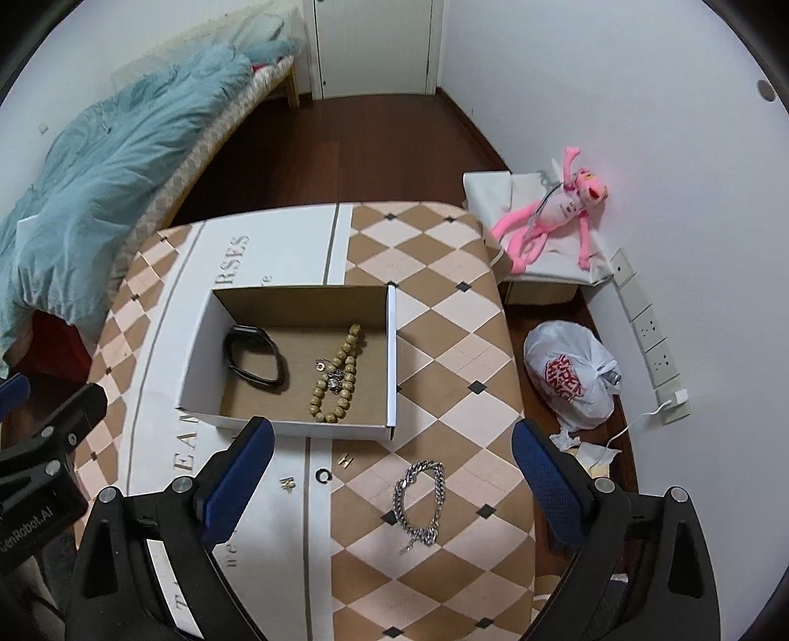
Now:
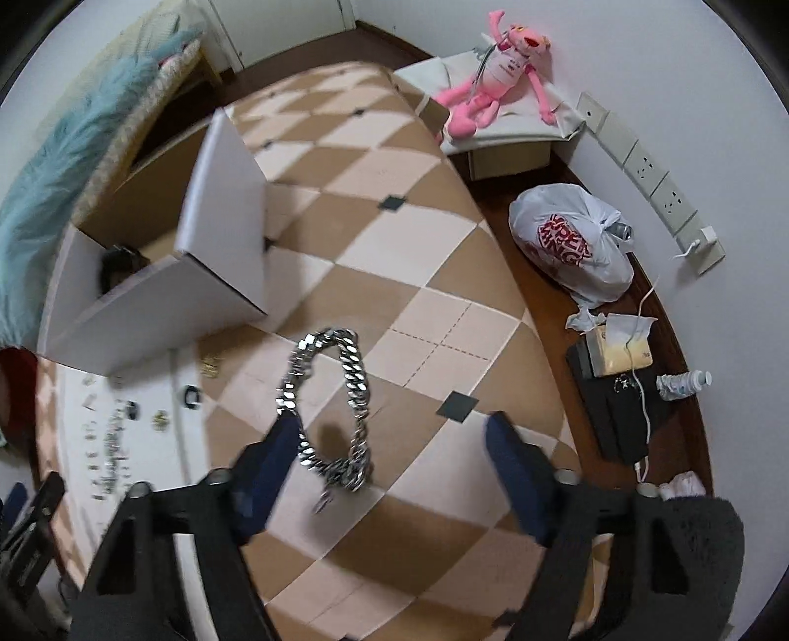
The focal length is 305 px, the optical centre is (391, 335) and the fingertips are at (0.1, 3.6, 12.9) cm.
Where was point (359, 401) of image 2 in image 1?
[440, 501]
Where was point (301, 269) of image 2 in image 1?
[415, 415]
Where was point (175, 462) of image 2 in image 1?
[300, 515]
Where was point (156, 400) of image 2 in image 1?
[287, 469]
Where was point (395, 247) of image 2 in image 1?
[474, 419]
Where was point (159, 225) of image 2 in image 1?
[290, 322]
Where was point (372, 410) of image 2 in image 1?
[444, 506]
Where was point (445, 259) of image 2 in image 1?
[499, 434]
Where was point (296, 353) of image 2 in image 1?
[410, 469]
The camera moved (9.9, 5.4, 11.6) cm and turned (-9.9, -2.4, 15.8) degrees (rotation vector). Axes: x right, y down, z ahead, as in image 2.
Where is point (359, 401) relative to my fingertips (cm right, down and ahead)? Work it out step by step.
In image 1: (440, 501)
Lens distortion: too large to triangulate
Depth by eye ≈ 13.9 cm
Right of the camera = (x − centre x) × depth ÷ focal length = (359 − 391) × 13.9 ÷ 305 = -1.5 cm
Down from the camera = (y − centre y) × depth ÷ focal length = (401 − 335) × 13.9 ÷ 305 = 3.0 cm
From the fingertips = (right, down, depth) − fingertips = (-1.5, 3.0, 13.9) − (0.1, 3.6, 12.9) = (-1.6, -0.6, 1.0) cm
Between the fingers? maybe
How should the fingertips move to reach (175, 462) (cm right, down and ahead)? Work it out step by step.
In image 1: (300, 515)
Lens distortion: too large to triangulate
Depth by eye ≈ 14.1 cm
Right of the camera ≈ -13.4 cm
Down from the camera ≈ 7.8 cm
From the fingertips = (right, down, depth) − fingertips = (-13.4, 7.8, 14.1) − (0.1, 3.6, 12.9) = (-13.5, 4.2, 1.2) cm
Between the fingers? no
